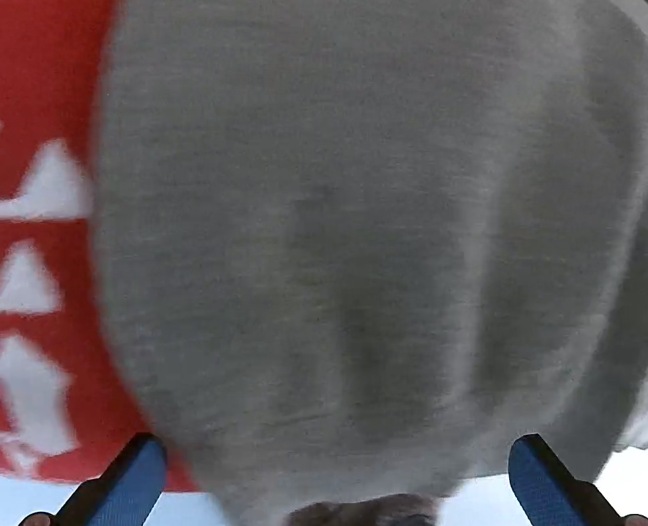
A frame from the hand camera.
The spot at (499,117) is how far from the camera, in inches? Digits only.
4.1
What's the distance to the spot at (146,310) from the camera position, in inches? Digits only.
3.7
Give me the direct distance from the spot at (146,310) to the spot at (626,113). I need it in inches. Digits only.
6.7
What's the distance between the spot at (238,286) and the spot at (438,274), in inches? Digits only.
2.0
